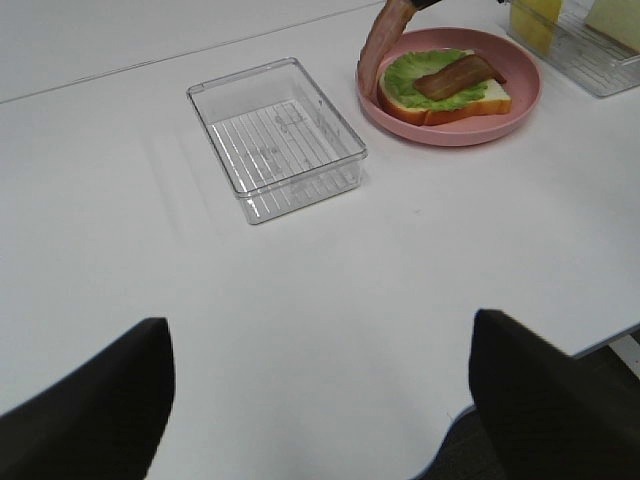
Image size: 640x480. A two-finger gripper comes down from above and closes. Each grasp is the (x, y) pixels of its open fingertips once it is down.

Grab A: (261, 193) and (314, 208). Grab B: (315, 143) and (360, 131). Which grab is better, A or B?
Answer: B

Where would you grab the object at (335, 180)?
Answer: [[308, 131], [351, 122]]

